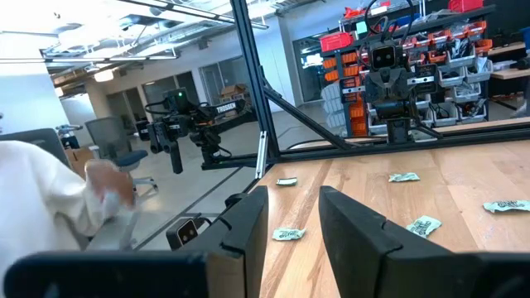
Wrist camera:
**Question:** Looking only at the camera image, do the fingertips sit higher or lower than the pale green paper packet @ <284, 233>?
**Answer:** higher

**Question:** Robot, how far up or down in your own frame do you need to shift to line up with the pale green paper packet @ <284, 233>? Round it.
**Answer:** down: 23 centimetres

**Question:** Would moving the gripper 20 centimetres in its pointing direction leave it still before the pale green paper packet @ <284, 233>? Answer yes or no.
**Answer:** yes

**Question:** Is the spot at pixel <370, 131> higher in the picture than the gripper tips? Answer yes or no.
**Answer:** yes

